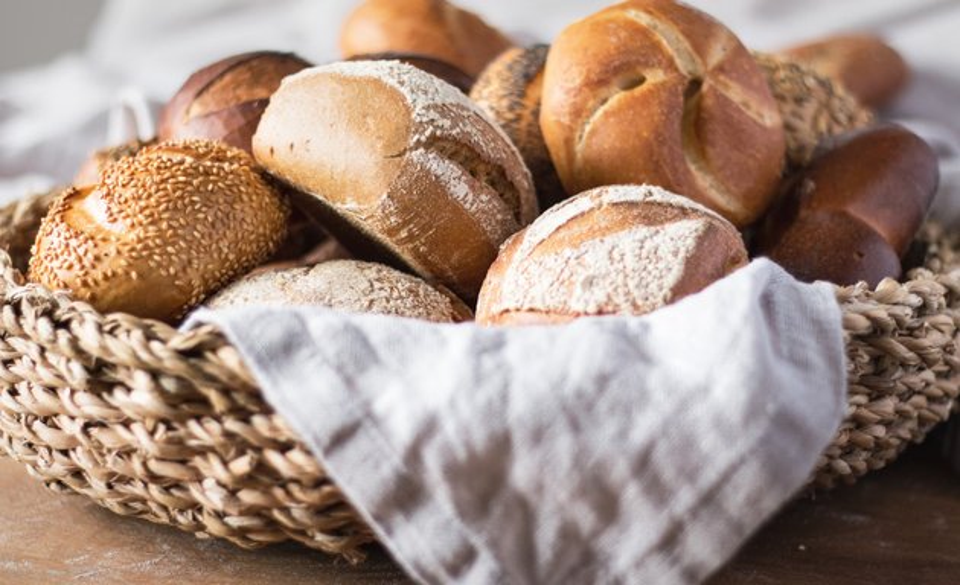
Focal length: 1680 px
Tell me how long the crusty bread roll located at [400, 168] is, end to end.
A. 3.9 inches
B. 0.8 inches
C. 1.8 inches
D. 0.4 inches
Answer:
A
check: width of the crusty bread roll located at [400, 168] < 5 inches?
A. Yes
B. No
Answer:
A
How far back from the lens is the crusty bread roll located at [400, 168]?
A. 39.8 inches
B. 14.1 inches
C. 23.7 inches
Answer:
C
